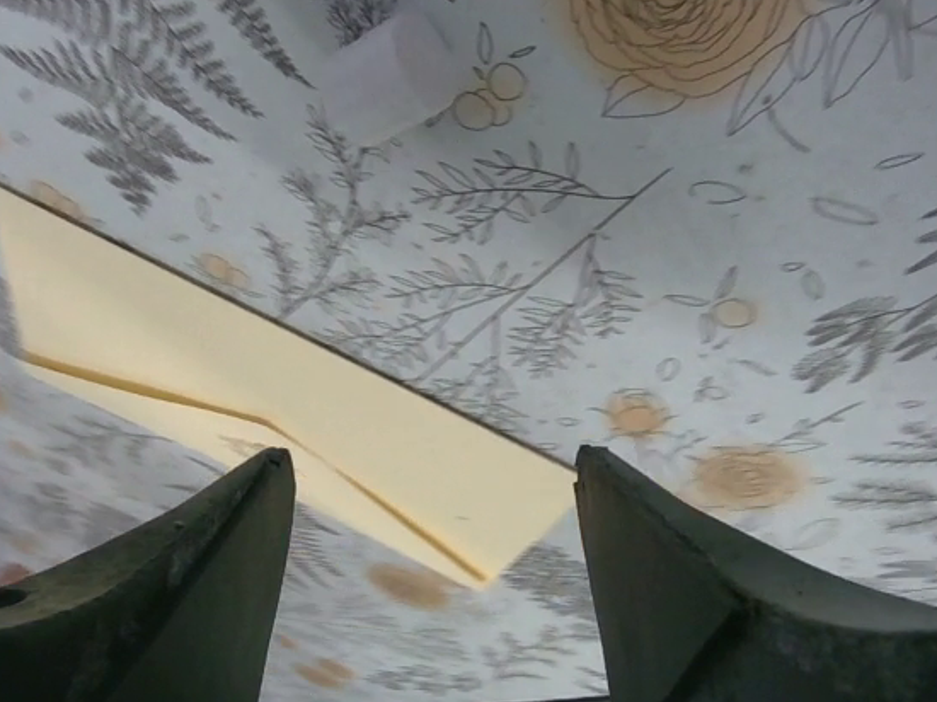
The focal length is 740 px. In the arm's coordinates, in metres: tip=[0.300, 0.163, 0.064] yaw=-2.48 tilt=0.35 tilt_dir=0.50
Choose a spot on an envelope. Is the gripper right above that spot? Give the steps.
Envelope: pixel (137, 339)
Where the gripper would land: (519, 277)
Error right in the image ~ -0.139 m
Error up in the image ~ -0.064 m
Image right, in the arm's axes = (cos(yaw), sin(yaw)) = (cos(-2.48), sin(-2.48)) = (-0.789, -0.614)
Image up, in the arm's axes = (-sin(yaw), cos(yaw)) = (0.614, -0.789)
Move = error right * image right + error up * image up = -0.139 * (-0.789, -0.614) + (-0.064) * (0.614, -0.789) = (0.070, 0.136) m
New position = tip + move = (0.300, 0.163) + (0.070, 0.136) = (0.370, 0.299) m
Distance to move = sqrt(0.070**2 + 0.136**2) = 0.153 m
Lined up (within 0.02 m)? 0.153 >= 0.02, so no
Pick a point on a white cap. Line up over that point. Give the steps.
White cap: pixel (379, 106)
Where the gripper would land: (519, 277)
Error right in the image ~ -0.034 m
Error up in the image ~ 0.043 m
Image right, in the arm's axes = (cos(yaw), sin(yaw)) = (cos(-2.48), sin(-2.48)) = (-0.789, -0.614)
Image up, in the arm's axes = (-sin(yaw), cos(yaw)) = (0.614, -0.789)
Move = error right * image right + error up * image up = -0.034 * (-0.789, -0.614) + 0.043 * (0.614, -0.789) = (0.053, -0.013) m
New position = tip + move = (0.300, 0.163) + (0.053, -0.013) = (0.353, 0.150) m
Distance to move = sqrt(0.053**2 + (-0.013)**2) = 0.055 m
Lined up before the move (within 0.02 m)? 0.055 >= 0.02, so no
